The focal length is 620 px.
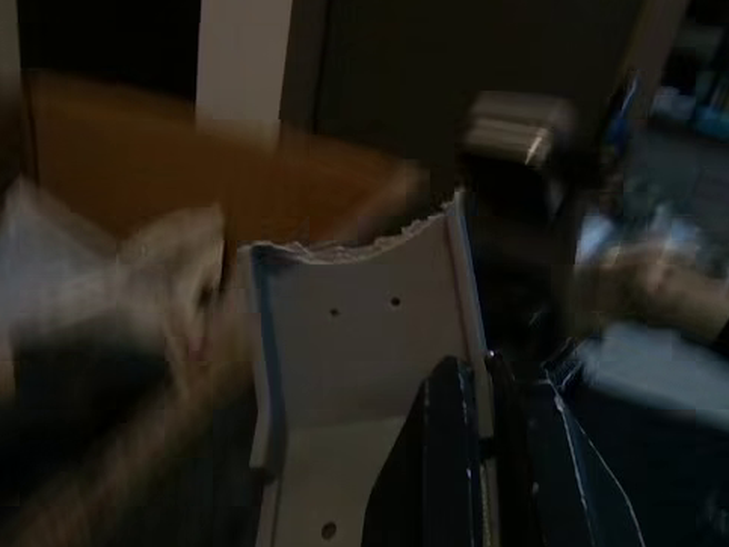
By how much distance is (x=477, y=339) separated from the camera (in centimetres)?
11.3

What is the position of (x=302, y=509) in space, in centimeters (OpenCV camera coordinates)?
(-1.2, 4.7, 12.0)

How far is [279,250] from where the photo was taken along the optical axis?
143 millimetres

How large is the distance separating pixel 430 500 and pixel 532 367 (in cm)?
3.3

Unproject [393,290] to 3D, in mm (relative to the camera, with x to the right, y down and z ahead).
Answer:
(6, 3, 127)

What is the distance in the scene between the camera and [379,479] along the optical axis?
0.263 feet

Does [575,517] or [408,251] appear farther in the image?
[408,251]

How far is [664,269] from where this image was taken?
12.08 inches

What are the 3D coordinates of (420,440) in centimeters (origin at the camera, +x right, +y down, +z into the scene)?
(0.8, 2.3, 8.2)

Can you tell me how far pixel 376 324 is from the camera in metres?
0.13

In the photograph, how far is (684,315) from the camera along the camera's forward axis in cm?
31.2

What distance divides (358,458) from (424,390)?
3.8 centimetres

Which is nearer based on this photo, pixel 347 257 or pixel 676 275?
pixel 347 257

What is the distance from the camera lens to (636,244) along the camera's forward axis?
0.31 m

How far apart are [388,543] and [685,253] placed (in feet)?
0.97

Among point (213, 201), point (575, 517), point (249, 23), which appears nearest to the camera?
point (575, 517)

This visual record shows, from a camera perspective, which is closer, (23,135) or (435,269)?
(435,269)

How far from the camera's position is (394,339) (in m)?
0.12

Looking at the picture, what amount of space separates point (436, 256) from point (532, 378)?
41mm

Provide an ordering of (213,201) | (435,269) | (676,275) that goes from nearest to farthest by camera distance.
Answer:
(435,269), (676,275), (213,201)

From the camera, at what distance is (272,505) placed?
0.406 ft

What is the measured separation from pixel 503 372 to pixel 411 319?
33 millimetres
